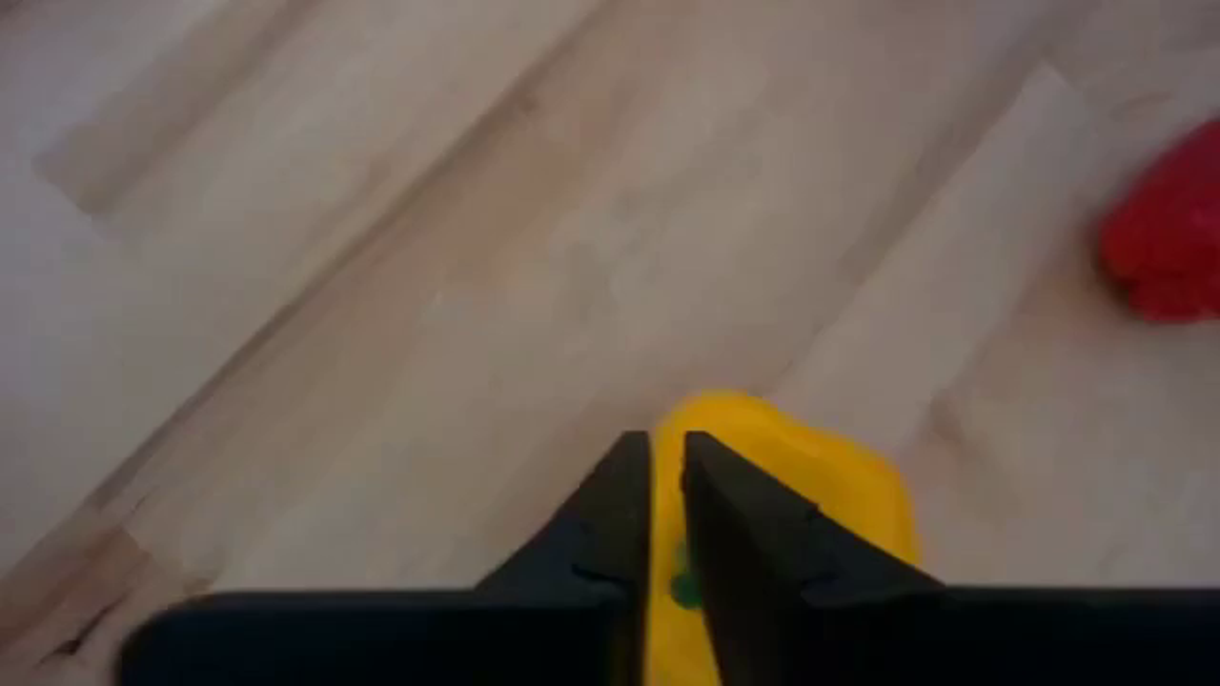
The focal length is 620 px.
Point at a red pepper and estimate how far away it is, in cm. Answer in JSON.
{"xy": [1163, 225], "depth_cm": 19.6}
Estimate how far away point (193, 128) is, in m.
0.201
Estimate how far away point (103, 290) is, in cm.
19.4
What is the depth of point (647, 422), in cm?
20.6
